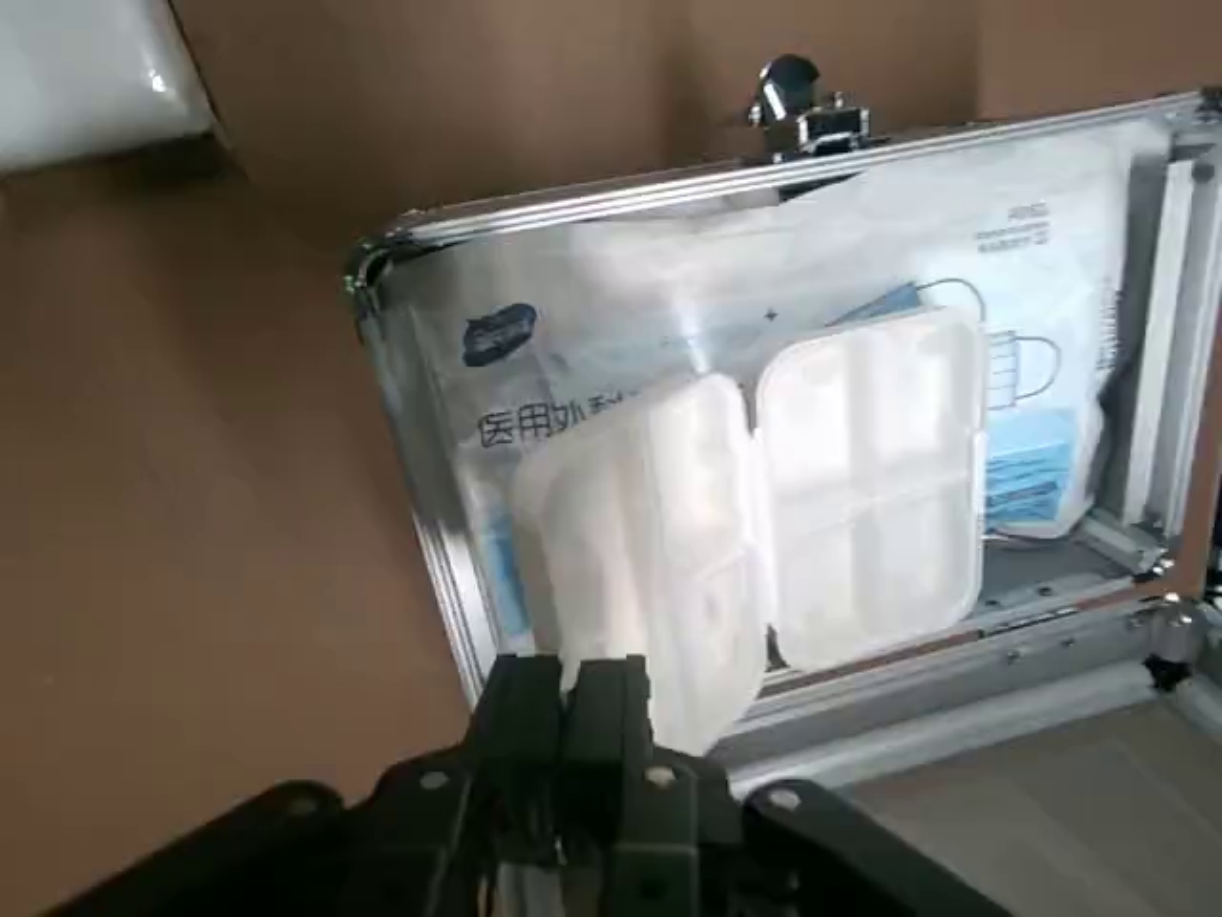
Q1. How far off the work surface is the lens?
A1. ~30.5 centimeters

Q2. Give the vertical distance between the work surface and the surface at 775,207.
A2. ~9.2 centimeters

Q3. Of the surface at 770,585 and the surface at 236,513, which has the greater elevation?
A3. the surface at 770,585

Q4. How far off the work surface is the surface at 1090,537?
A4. ~9.9 centimeters

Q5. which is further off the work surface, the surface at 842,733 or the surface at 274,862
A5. the surface at 274,862

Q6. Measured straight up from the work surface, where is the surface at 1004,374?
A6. ~10.0 centimeters

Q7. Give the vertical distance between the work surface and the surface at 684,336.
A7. ~8.7 centimeters

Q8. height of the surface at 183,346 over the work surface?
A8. ~0.0 centimeters

